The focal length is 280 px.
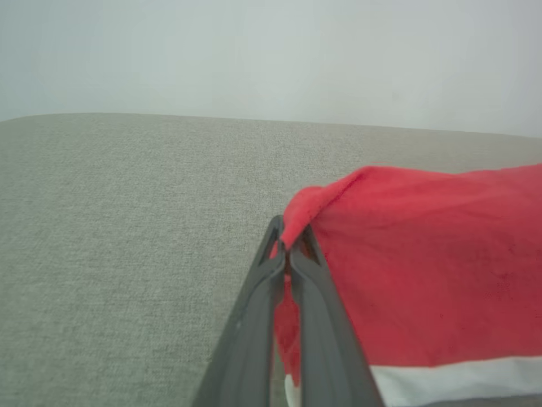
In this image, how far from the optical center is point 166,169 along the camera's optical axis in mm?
238

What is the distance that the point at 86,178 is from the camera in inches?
8.81

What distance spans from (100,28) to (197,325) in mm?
493

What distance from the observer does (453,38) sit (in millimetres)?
447

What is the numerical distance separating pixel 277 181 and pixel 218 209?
5.8 centimetres

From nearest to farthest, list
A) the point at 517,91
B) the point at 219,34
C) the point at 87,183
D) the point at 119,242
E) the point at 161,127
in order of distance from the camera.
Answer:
the point at 119,242 → the point at 87,183 → the point at 161,127 → the point at 219,34 → the point at 517,91

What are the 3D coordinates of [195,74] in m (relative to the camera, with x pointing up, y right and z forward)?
(0.217, -0.126, 0.471)

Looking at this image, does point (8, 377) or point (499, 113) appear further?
point (499, 113)

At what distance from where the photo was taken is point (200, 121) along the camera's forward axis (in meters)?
0.353

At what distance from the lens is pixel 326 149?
0.286 m

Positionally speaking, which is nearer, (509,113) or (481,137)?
(481,137)

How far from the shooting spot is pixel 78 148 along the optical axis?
0.268 meters

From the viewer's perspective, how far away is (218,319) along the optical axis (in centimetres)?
13.6

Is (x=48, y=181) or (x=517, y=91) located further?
(x=517, y=91)

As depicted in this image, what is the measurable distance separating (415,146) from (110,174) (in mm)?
318

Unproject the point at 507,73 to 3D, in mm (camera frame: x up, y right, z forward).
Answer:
(244, 441, 477)

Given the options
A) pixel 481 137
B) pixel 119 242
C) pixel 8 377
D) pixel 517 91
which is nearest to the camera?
pixel 8 377

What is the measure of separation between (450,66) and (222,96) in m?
0.412

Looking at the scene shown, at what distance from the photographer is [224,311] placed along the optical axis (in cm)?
13.9

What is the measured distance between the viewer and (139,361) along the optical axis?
0.122 meters

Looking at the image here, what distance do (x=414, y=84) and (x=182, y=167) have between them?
18.11 inches

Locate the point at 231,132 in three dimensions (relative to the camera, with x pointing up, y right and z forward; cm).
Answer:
(8.0, -4.3, 31.3)

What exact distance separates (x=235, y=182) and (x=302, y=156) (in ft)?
0.267
